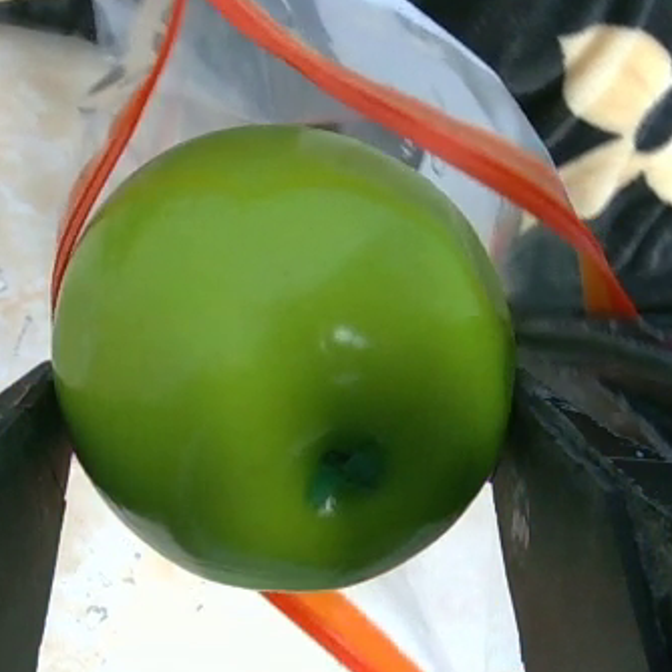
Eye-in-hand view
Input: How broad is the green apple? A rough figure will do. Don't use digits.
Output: seven centimetres
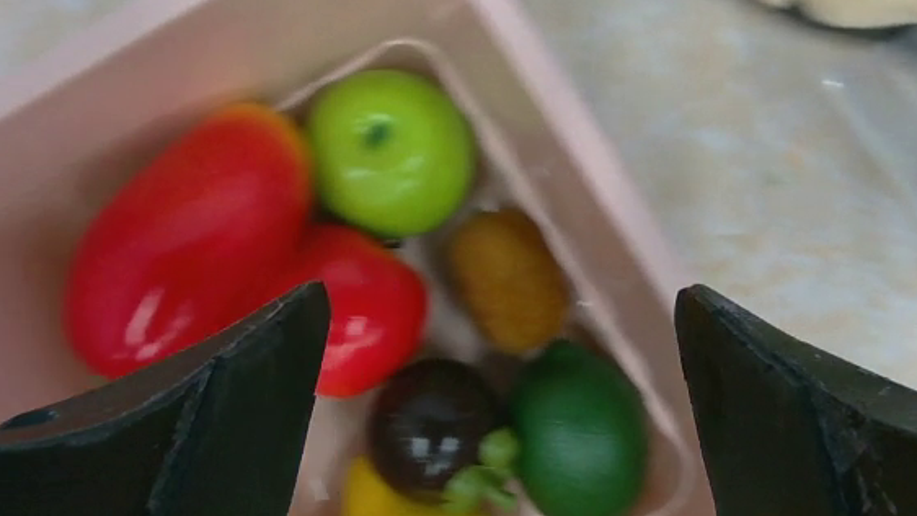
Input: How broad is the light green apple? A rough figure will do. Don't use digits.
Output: seven centimetres
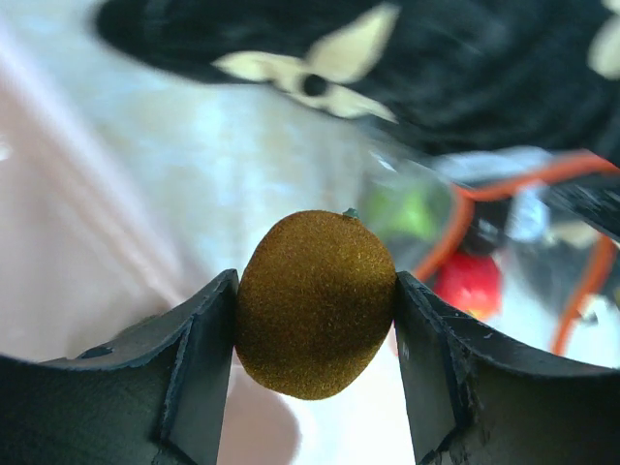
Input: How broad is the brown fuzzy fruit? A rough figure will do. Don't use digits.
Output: five centimetres
